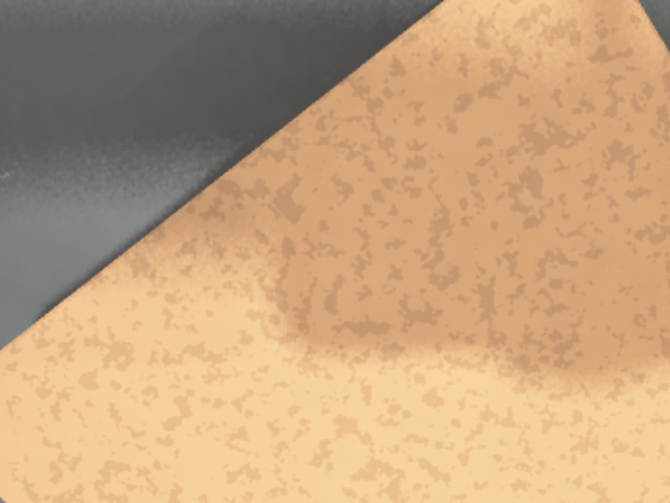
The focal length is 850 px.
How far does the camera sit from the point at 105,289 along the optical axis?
0.714ft

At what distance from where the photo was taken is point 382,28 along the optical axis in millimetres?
266

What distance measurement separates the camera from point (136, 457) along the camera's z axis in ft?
0.750

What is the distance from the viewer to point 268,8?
0.877ft

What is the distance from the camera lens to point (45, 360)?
22.4cm

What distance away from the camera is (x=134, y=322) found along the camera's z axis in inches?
8.63
